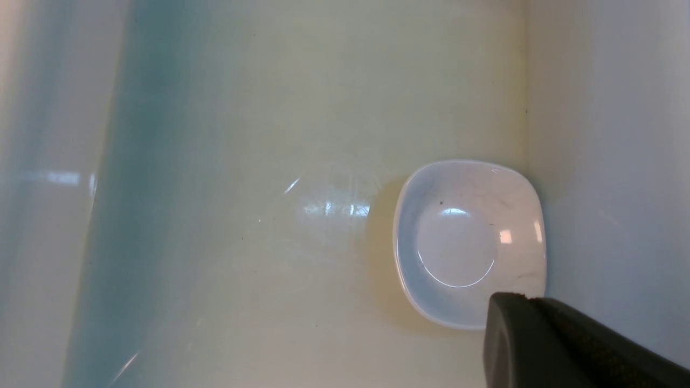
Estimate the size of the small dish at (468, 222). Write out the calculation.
Actual span ≈ 13.3 cm
Opposite edges: (469, 160), (469, 329)
Apparent span = 329 - 160 = 169 px
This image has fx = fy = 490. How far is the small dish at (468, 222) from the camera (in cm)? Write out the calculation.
Distance from the camera = focal length × actual span / apparent span = 490 × 13.3 / 169 = 38.6 cm
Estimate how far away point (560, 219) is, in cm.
37.5
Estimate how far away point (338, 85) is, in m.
0.378
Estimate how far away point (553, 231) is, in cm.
38.2
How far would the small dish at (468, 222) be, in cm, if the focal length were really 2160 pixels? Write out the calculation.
Distance from the camera = focal length × actual span / apparent span = 2160 × 13.3 / 169 = 170.0 cm
